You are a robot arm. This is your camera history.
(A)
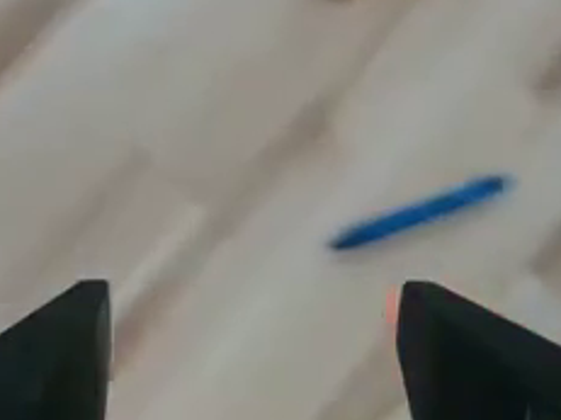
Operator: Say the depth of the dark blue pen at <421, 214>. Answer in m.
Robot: 0.338
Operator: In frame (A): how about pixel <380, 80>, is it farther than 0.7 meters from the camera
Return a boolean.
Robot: false
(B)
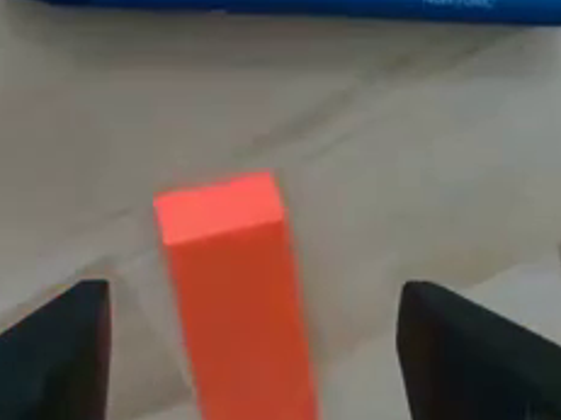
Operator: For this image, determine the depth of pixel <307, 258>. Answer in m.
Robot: 0.140
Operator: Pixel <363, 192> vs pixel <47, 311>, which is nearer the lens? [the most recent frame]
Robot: pixel <47, 311>
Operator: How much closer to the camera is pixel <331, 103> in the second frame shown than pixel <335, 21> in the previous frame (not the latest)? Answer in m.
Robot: 0.182
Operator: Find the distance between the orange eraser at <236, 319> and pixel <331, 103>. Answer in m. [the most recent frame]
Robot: 0.040
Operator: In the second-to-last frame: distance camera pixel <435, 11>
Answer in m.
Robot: 0.334
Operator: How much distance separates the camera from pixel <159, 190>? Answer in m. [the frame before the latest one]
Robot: 0.287
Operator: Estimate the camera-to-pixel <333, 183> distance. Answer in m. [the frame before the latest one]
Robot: 0.321
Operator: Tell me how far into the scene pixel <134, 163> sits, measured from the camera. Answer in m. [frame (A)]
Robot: 0.282
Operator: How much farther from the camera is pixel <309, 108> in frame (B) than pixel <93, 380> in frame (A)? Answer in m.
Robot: 0.040
